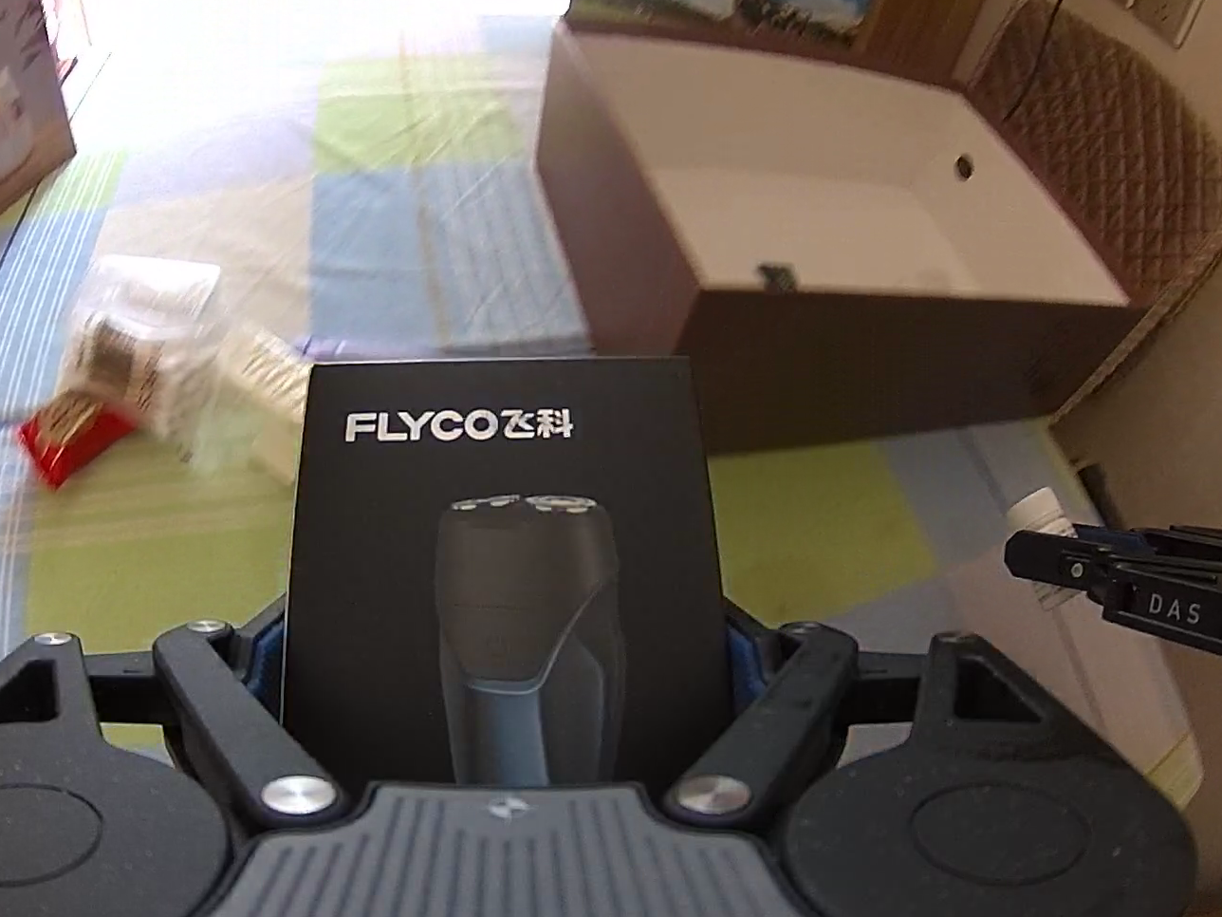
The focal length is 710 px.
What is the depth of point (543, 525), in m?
0.121
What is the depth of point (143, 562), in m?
0.283
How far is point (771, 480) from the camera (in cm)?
34.5
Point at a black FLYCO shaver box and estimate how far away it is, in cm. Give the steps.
Position in the image: (508, 577)
Endpoints: (290, 571), (718, 576)
Span in the image = sqrt((718 - 290)**2 + (576 - 571)**2) = 428 px
Real span ~ 7.6 cm
Distance from the camera = focal length * real span / span in the image = 710 * 7.6 / 428 = 12.6 cm
